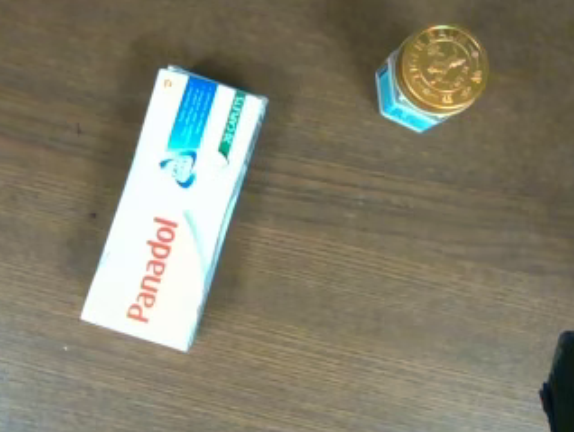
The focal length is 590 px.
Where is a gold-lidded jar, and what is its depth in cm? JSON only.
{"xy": [435, 71], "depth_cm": 25.5}
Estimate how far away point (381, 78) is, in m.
0.291
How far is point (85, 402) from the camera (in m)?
0.282
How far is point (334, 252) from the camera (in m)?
0.295
